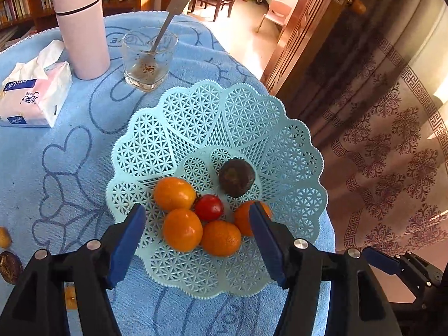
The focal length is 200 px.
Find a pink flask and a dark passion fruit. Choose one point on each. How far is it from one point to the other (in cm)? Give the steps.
Pink flask: pixel (82, 28), depth ≈ 17.6 cm
Dark passion fruit: pixel (236, 177), depth ≈ 19.3 cm
Difference in the image plane ≈ 25.9 cm
Depth difference = 19.3 − 17.6 = 1.7 cm
Distance = √(difference in the image plane² + depth difference²) = √(25.9² + 1.7²) = 26.0 cm
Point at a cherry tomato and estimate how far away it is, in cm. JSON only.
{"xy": [209, 207], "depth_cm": 17.9}
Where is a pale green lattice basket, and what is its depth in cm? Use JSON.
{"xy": [186, 123], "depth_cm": 21.9}
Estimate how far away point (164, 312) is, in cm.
15.1
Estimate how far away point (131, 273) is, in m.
0.163
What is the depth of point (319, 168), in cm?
17.6
